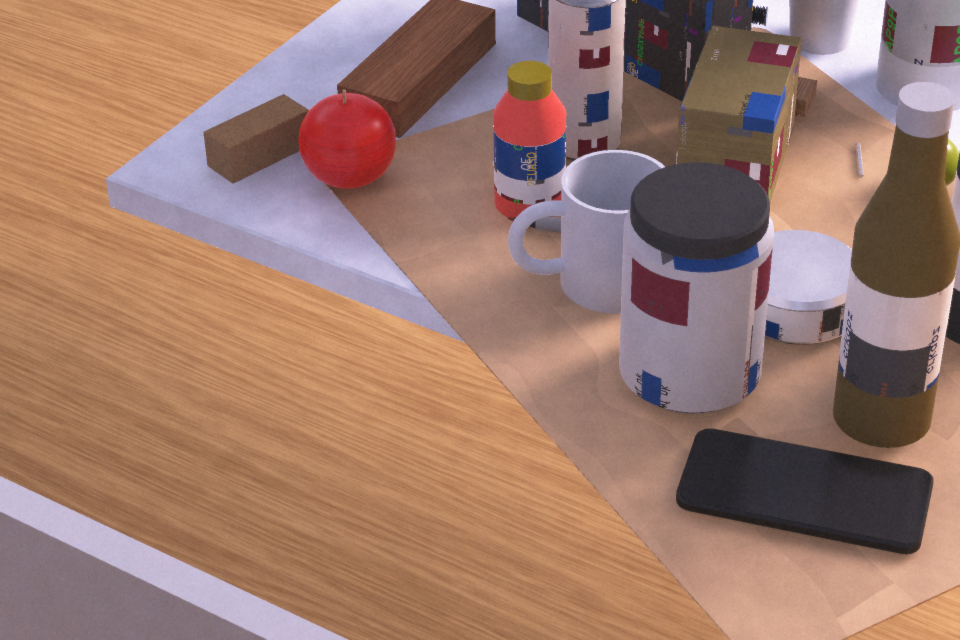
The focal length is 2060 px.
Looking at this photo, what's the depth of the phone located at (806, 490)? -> About 1.20 m.
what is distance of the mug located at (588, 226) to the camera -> Approximately 1.31 m.
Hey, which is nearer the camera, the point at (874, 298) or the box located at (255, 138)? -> It's the point at (874, 298).
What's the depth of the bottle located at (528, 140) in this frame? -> Maybe 1.39 m.
